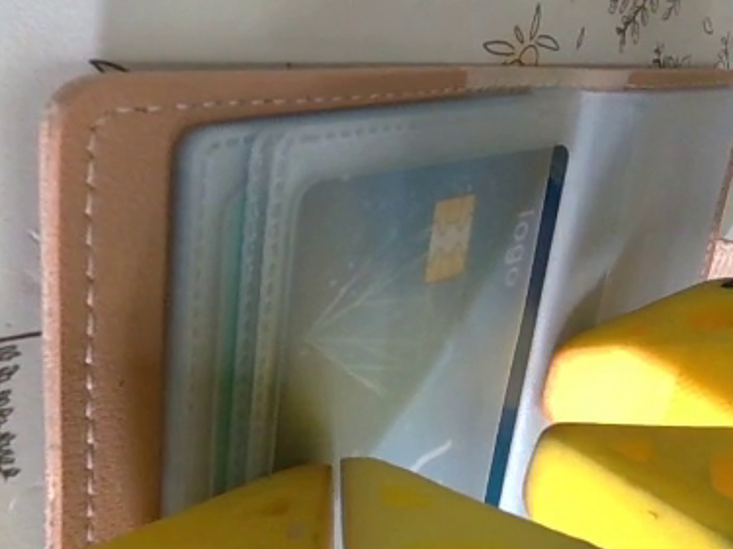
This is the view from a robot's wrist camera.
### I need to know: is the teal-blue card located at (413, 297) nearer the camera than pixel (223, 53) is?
No.

